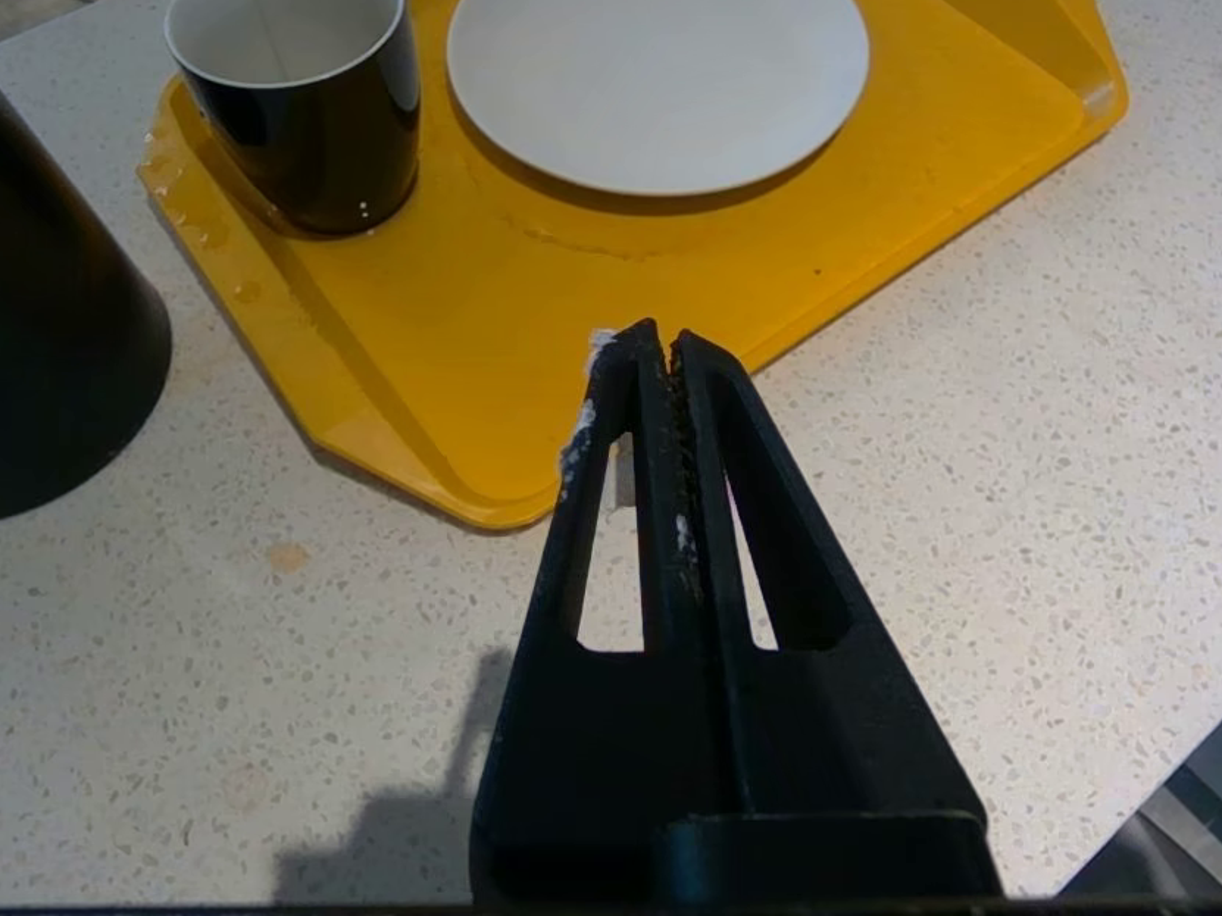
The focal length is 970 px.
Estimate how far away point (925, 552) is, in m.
0.348
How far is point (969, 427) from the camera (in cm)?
37.4
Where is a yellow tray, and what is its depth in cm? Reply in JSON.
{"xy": [416, 325], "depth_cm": 40.1}
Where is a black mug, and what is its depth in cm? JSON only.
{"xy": [286, 21], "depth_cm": 40.2}
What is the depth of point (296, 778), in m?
0.310
